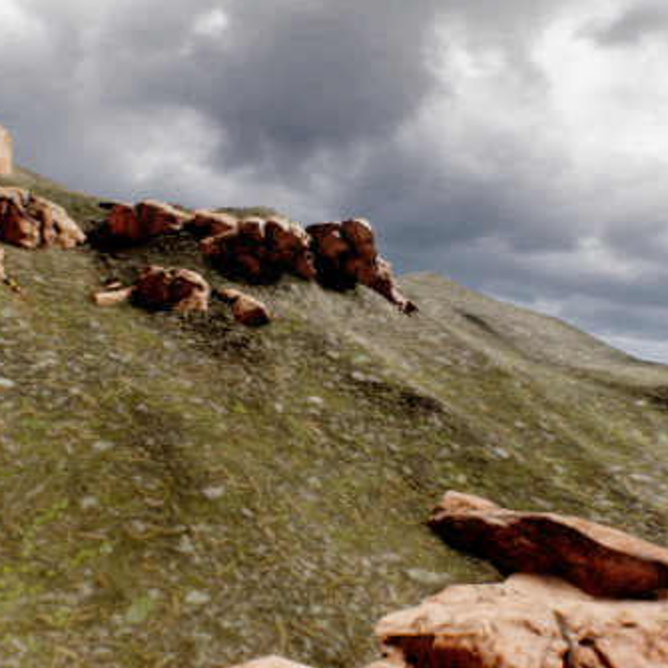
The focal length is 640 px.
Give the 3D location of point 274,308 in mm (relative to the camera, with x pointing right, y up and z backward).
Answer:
(-5325, 2318, -57831)

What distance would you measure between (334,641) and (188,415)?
18.1 metres

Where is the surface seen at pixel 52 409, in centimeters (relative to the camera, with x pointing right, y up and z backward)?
(-1645, -446, -3818)

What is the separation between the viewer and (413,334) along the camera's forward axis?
66.0m

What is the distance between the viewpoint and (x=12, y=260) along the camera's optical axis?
54.1 m

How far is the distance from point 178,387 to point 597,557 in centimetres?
2846

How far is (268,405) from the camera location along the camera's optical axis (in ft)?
149

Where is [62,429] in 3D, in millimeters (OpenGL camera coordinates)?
(-15253, -5412, -36727)

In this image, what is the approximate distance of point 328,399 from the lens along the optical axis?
48344mm

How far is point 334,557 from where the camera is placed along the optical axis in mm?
32763

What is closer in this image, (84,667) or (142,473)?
(84,667)

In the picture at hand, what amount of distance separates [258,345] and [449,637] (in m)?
29.3

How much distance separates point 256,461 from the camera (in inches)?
1518

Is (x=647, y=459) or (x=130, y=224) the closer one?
(x=647, y=459)

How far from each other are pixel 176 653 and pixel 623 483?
3635cm

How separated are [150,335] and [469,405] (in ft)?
88.7

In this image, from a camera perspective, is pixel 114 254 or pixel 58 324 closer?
pixel 58 324

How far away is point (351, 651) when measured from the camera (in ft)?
90.5

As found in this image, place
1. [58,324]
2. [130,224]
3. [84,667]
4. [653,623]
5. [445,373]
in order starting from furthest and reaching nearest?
[130,224] > [445,373] > [58,324] > [653,623] > [84,667]

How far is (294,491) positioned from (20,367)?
753 inches

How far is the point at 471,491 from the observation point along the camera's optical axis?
43030 millimetres

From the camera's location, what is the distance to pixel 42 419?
37038mm

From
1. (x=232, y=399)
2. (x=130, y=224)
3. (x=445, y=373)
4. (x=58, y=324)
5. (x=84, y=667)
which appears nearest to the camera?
(x=84, y=667)
